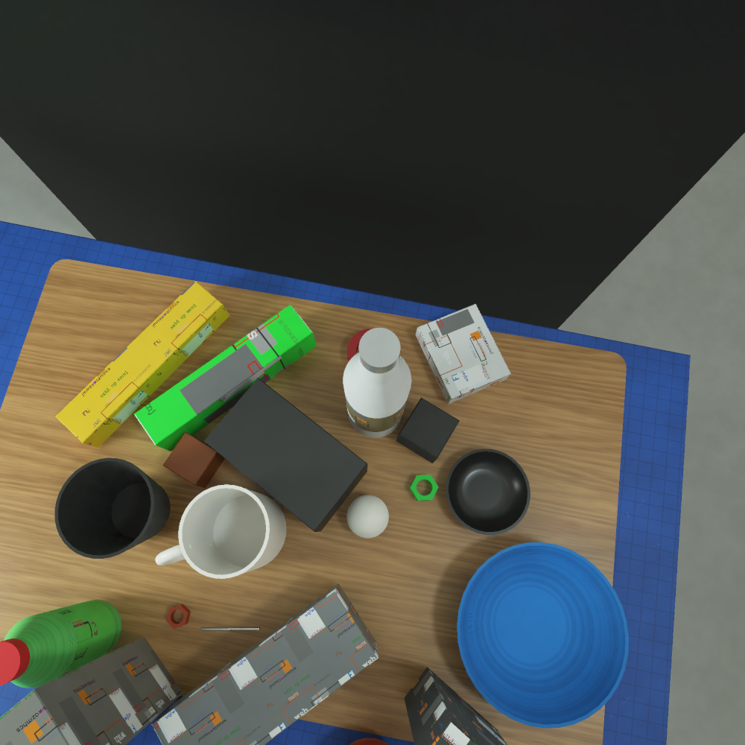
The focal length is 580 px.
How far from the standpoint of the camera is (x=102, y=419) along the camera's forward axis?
0.596 meters

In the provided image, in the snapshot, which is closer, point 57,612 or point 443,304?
point 57,612

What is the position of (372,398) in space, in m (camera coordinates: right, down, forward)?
(0.000, 0.022, 0.478)

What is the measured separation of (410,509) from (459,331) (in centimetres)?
19.9

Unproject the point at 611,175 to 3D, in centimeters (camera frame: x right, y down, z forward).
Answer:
(32.1, -26.5, 77.6)

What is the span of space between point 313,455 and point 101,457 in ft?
0.811

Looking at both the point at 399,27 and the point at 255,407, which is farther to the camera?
the point at 399,27

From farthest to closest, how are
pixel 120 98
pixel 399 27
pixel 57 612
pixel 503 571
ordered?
pixel 120 98, pixel 399 27, pixel 503 571, pixel 57 612

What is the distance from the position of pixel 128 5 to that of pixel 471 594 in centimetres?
75.0

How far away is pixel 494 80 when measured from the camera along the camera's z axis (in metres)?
0.662

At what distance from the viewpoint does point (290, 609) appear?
1.914ft

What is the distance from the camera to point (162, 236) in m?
1.262

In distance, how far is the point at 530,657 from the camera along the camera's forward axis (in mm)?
570

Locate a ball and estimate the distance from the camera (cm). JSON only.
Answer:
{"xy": [367, 516], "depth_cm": 56.6}

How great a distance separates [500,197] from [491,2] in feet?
1.078

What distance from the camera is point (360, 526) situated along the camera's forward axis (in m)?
0.567

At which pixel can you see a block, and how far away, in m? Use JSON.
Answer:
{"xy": [427, 430], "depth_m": 0.586}

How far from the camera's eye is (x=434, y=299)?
4.234 ft

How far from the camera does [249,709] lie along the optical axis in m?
0.498
